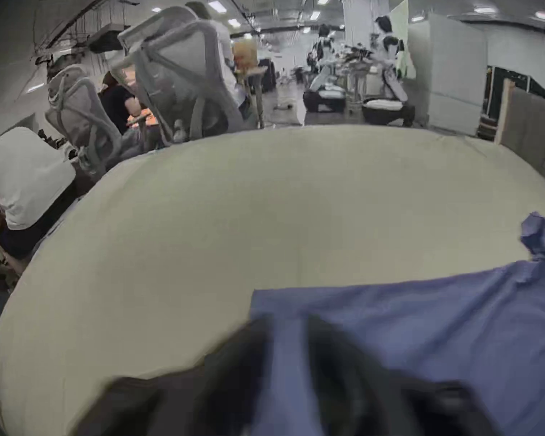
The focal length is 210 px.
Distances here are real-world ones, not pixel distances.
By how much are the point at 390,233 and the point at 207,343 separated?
256mm

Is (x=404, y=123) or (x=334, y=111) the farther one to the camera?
(x=334, y=111)

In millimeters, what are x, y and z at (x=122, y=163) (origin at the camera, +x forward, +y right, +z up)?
(765, -686, 253)

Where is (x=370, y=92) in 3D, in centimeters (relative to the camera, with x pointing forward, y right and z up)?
(272.4, 157.5, 210.0)

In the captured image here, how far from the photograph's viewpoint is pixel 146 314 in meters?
0.198

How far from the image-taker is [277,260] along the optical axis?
240 millimetres

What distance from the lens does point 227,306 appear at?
200 mm

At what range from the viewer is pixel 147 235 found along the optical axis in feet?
1.042

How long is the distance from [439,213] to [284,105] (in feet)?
13.239

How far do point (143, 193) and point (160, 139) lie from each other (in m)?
1.151

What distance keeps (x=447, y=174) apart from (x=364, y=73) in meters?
3.245

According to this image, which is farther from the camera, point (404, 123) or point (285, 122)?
point (285, 122)

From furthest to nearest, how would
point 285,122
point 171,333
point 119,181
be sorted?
point 285,122, point 119,181, point 171,333

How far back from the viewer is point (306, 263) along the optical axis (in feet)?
0.757

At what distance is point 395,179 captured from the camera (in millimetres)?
353

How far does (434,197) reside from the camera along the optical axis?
0.293 metres

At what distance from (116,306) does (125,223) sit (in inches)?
8.38

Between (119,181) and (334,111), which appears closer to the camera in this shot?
(119,181)

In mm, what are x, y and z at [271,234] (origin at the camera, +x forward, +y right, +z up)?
(278, -2, -22)

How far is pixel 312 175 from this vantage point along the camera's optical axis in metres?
0.390

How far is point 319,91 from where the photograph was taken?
2.808 m

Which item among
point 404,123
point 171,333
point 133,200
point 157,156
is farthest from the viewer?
point 404,123

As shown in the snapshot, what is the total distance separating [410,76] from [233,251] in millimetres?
3491
